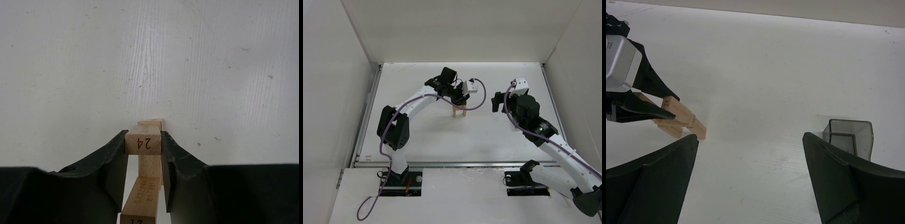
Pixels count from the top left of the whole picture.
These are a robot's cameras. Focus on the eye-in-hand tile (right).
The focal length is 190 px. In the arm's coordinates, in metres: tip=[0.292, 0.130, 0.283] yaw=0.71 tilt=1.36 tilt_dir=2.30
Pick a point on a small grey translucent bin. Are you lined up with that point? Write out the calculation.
Small grey translucent bin: pixel (849, 136)
Spot straight below the gripper: (763, 181)
Error right in the picture ≈ 0.192 m
Error up in the picture ≈ 0.090 m
Picture right, in the arm's axes = (cos(yaw), sin(yaw)) = (cos(0.71), sin(0.71)) = (0.758, 0.652)
Picture up, in the arm's axes = (-sin(yaw), cos(yaw)) = (-0.652, 0.758)
Move = error right × picture right + error up × picture up = 0.192 × (0.758, 0.652) + 0.090 × (-0.652, 0.758) = (0.087, 0.193) m
Target = tip + move = (0.292, 0.130) + (0.087, 0.193) = (0.379, 0.323) m
Length of the move = √(0.087² + 0.193²) = 0.212 m
Lined up (within 0.02 m)? 0.212 ≥ 0.02, so no
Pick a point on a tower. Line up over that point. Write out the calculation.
Tower: pixel (680, 121)
Spot straight below the gripper: (763, 181)
Error right in the picture ≈ -0.144 m
Error up in the picture ≈ 0.091 m
Picture right, in the arm's axes = (cos(yaw), sin(yaw)) = (cos(0.71), sin(0.71)) = (0.758, 0.652)
Picture up, in the arm's axes = (-sin(yaw), cos(yaw)) = (-0.652, 0.758)
Move = error right × picture right + error up × picture up = -0.144 × (0.758, 0.652) + 0.091 × (-0.652, 0.758) = (-0.168, -0.025) m
Target = tip + move = (0.292, 0.130) + (-0.168, -0.025) = (0.124, 0.105) m
Length of the move = √((-0.168)² + (-0.025)²) = 0.170 m
Already lined up (within 0.02 m)? 0.170 ≥ 0.02, so no
